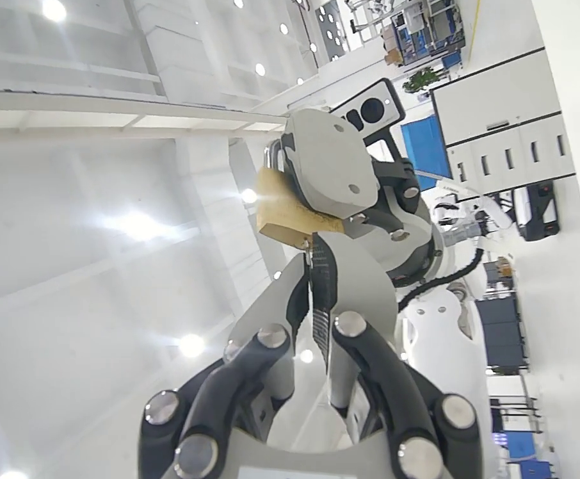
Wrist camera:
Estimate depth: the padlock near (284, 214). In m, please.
The padlock near (284, 214) sits about 0.142 m away.
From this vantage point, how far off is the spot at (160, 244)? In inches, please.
That's 177.4 in.
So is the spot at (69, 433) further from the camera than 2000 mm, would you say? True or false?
True.
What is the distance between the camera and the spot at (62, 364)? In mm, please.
Around 3336 mm.
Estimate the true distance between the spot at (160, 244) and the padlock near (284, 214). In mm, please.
Approximately 4748 mm.
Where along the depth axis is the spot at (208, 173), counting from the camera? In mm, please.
It's about 5016 mm away.
